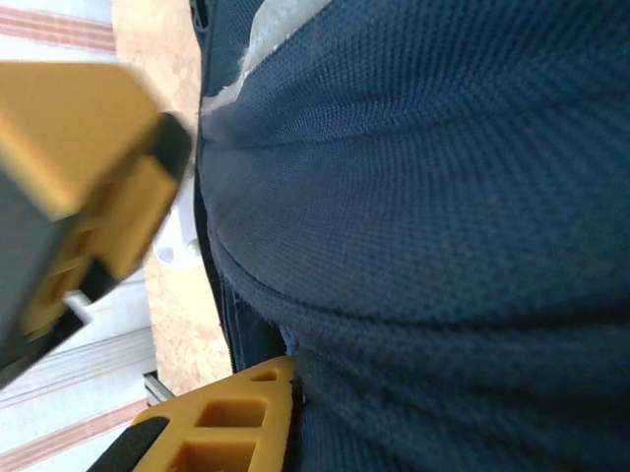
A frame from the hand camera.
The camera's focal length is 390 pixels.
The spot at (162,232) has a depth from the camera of 296 millimeters.
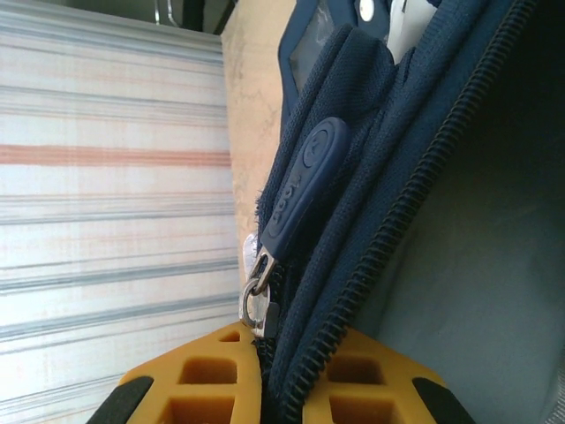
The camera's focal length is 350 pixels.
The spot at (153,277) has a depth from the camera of 667 millimeters.
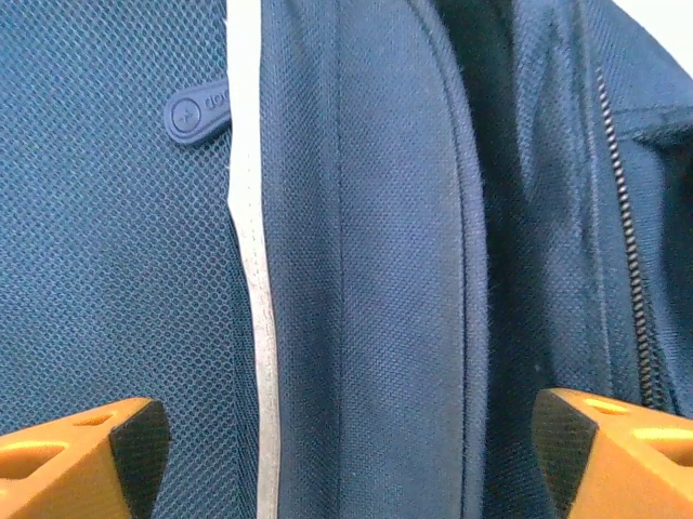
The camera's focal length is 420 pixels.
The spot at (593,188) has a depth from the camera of 83 millimeters.
